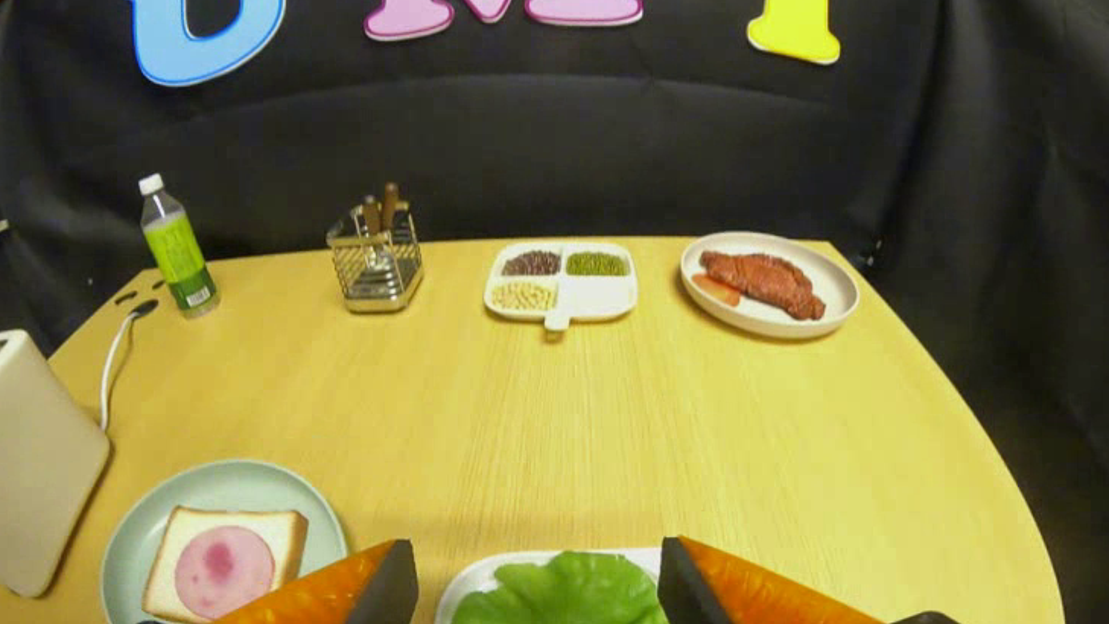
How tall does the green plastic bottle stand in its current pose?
Approx. 20.7 centimeters.

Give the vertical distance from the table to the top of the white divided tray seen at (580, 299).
Approx. 2.2 centimeters.

